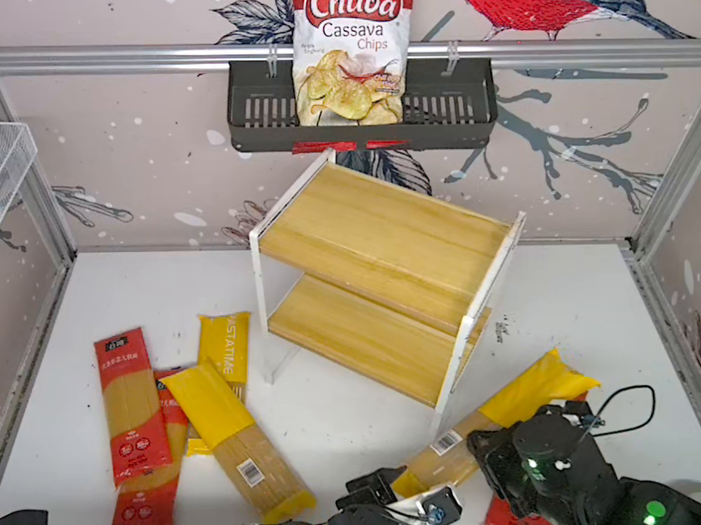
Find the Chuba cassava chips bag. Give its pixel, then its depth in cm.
(353, 13), 85.1 cm
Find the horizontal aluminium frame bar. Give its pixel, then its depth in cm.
(592, 47), 94.2 cm
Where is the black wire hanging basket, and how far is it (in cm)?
(442, 101), 96.6 cm
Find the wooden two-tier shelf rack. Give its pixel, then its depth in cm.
(386, 283), 73.7 cm
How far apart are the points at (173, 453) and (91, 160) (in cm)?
56.9
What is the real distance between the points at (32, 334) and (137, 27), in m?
0.605
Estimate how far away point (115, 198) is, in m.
1.194
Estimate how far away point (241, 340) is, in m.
1.076
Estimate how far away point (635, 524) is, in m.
0.536
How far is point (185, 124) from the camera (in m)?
1.069
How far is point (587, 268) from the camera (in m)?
1.215
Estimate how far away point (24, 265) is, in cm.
115.3
